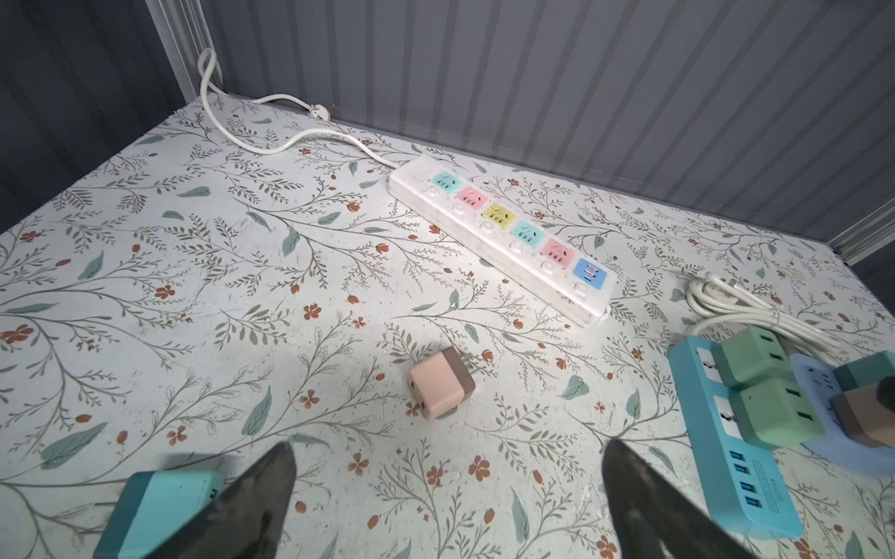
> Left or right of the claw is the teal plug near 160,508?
To bring the tool in line with the teal plug near 160,508, nudge it left.
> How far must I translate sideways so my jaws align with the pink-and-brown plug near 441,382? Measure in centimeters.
To line the gripper up with the pink-and-brown plug near 441,382, it needs to move 0.3 centimetres left.
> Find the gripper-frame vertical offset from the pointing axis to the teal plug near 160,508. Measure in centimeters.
In the gripper frame, the vertical correction needed to align with the teal plug near 160,508 is 10.1 centimetres down.
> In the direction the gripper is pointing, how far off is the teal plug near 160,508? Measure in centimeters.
The approach depth from the fingertips to the teal plug near 160,508 is about 4.5 centimetres.
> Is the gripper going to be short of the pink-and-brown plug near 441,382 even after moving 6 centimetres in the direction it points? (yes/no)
yes
